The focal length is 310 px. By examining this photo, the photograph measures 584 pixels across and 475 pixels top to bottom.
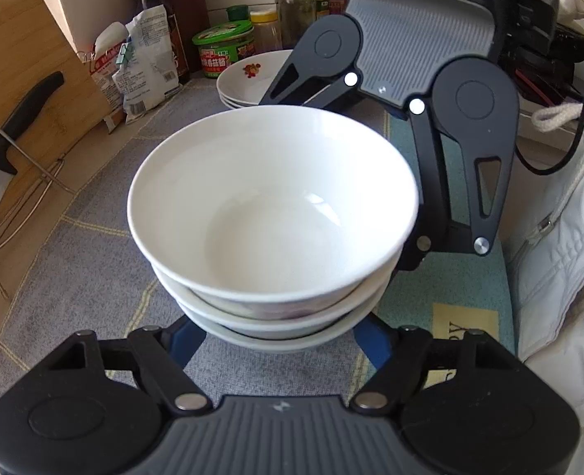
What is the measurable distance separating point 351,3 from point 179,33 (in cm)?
42.0

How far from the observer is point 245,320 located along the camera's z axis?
8.7cm

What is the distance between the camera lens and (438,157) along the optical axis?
0.123 metres

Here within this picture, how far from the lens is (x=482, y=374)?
0.062 metres

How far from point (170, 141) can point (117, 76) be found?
1.118ft

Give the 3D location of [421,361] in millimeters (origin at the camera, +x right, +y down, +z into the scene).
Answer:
(38, 36, 79)

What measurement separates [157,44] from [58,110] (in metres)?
0.191

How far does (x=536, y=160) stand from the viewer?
38.1 centimetres

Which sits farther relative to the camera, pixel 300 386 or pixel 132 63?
pixel 132 63

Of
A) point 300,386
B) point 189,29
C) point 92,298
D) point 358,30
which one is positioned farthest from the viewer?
point 189,29

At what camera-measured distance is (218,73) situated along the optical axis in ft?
1.454

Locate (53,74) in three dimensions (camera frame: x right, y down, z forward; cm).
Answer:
(-25.9, -18.0, 22.2)

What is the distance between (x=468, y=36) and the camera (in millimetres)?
97

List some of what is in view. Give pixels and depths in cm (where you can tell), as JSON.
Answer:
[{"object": "packet", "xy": [141, 65], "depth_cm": 35.6}, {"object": "wooden cutting board", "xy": [9, 82]}, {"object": "knife", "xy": [1, 147]}, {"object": "wire rack", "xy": [27, 153]}]

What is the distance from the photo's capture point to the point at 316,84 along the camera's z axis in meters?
0.160

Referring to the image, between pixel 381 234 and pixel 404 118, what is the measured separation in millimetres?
62

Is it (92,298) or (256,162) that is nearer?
(256,162)

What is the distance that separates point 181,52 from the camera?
0.424 metres
